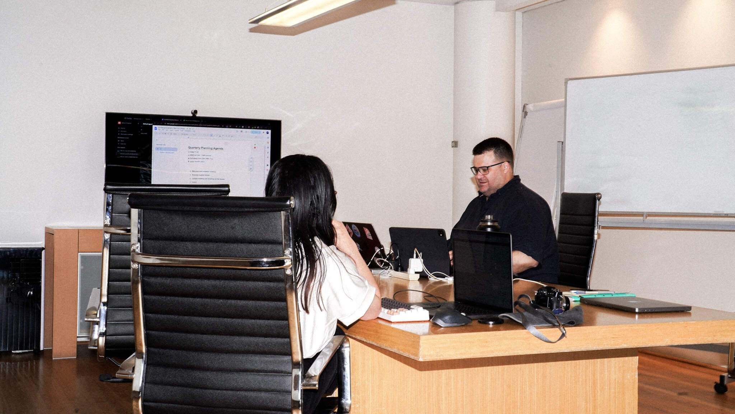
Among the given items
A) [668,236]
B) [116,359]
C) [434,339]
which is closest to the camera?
[434,339]

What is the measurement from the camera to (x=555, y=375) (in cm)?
226

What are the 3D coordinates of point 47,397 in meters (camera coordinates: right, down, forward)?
(-1.77, 1.05, 3.44)

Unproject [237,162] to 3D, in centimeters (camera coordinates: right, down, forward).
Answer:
(-105, -35, 502)

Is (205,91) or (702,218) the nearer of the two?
(702,218)

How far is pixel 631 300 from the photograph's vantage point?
2178 millimetres

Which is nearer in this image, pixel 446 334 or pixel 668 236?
pixel 446 334

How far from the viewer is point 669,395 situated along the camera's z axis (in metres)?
3.53

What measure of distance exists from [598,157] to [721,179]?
834 mm

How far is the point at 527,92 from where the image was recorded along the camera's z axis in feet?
19.2

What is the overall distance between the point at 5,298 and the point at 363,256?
8.64 feet

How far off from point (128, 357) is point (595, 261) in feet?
12.5

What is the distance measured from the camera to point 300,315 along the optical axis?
1742 millimetres

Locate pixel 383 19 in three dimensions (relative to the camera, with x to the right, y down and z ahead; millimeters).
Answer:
(142, -1708, 5691)

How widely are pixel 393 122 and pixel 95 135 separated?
2.53m

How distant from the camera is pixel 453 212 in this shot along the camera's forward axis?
5922 mm

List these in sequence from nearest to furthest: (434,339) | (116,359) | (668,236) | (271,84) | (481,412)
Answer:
(434,339), (481,412), (116,359), (668,236), (271,84)

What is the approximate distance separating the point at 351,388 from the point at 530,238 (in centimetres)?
131

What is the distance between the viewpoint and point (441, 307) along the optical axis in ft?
7.00

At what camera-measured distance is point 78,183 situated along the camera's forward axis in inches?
188

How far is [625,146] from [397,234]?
208 cm

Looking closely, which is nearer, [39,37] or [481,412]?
[481,412]

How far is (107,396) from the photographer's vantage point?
137 inches
